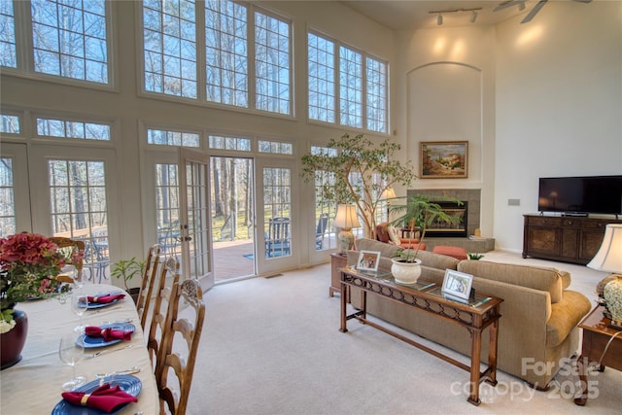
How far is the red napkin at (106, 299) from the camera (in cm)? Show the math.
Edges: (87, 300), (125, 295)
True size ≈ 25.5 cm
Apparent size = √((125 - 87)² + (300 - 295)²) = 38 px
Focal length ≈ 300 px
Distance from the camera = focal length × true size / apparent size = 300 × 25.5 / 38 = 201.3 cm
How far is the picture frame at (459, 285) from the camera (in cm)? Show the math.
Edges: (442, 281), (472, 289)
True size ≈ 23.3 cm
Apparent size = √((472 - 442)² + (289 - 281)²) = 31 px
Distance from the camera = focal length × true size / apparent size = 300 × 23.3 / 31 = 225.5 cm
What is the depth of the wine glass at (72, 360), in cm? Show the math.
Edges: (71, 333), (72, 389)
True size ≈ 20.9 cm
Apparent size = √((72 - 71)² + (389 - 333)²) = 56 px
Distance from the camera = focal length × true size / apparent size = 300 × 20.9 / 56 = 112.0 cm
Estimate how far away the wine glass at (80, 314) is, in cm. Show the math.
Edges: (77, 292), (79, 332)
True size ≈ 19.5 cm
Apparent size = √((79 - 77)² + (332 - 292)²) = 40 px
Distance from the camera = focal length × true size / apparent size = 300 × 19.5 / 40 = 146.2 cm
